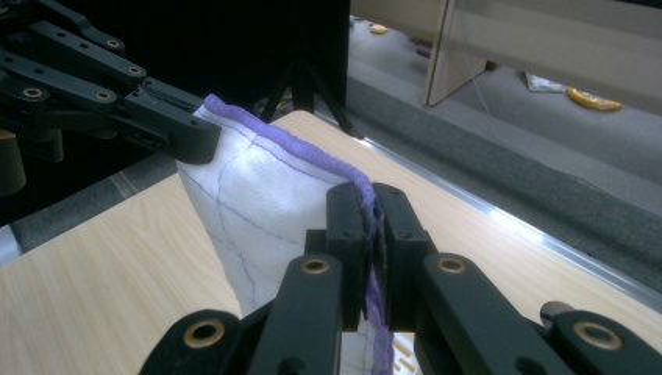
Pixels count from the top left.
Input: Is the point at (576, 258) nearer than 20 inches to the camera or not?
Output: No.
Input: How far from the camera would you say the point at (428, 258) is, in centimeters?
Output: 7.3 centimeters.
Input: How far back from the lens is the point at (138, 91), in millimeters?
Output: 148 millimeters.
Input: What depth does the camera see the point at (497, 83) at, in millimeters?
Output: 1948 millimeters.
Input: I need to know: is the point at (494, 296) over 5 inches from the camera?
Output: No.
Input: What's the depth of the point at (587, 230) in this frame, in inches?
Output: 48.1 inches.
